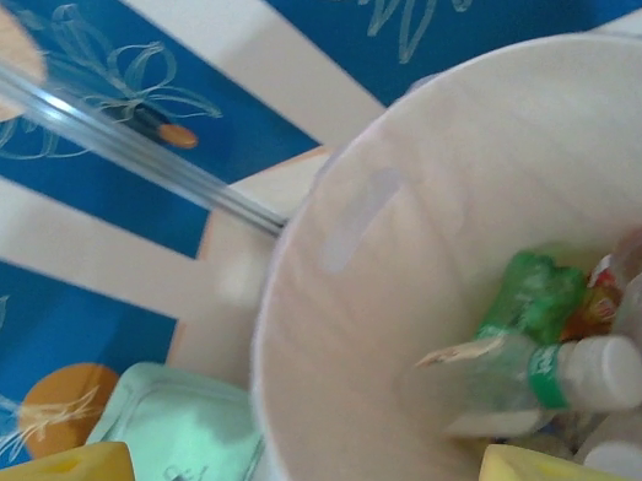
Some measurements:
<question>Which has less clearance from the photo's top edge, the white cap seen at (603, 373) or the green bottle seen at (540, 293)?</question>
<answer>the green bottle</answer>
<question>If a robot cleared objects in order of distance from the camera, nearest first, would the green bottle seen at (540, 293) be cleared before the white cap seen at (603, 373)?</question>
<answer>no</answer>
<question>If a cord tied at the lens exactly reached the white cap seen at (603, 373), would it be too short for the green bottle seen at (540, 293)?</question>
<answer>yes</answer>
